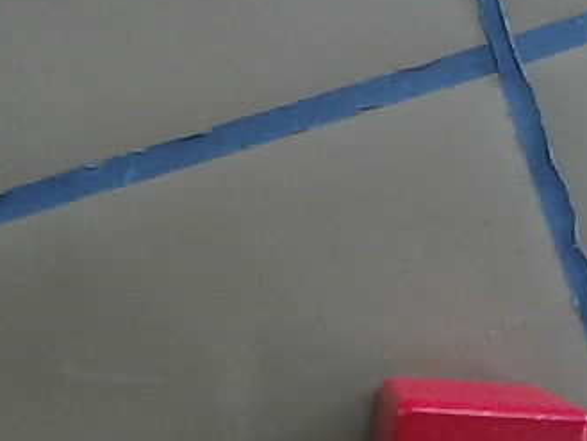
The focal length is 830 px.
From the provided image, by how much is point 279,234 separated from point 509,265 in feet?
0.24

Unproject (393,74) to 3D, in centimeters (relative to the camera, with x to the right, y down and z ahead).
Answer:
(3.2, -4.7, 26.3)

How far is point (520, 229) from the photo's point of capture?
0.848ft

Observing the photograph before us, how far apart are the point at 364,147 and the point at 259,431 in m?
0.09

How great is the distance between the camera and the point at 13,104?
0.26 meters

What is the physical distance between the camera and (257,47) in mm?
264

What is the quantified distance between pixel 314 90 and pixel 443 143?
44 mm

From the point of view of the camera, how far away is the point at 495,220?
25.9 centimetres

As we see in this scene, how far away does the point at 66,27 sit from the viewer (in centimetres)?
26.6

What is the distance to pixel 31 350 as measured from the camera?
0.846ft

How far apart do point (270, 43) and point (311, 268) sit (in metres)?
0.07

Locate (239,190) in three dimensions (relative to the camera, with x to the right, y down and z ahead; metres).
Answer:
(-0.017, -0.010, 0.261)

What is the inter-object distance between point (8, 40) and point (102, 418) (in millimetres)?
122

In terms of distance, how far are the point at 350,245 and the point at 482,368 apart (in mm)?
55

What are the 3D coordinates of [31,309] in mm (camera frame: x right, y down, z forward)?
(-80, 27, 259)

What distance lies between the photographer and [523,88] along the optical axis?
0.858 ft

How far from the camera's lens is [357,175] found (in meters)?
0.26

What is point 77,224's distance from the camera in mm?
261
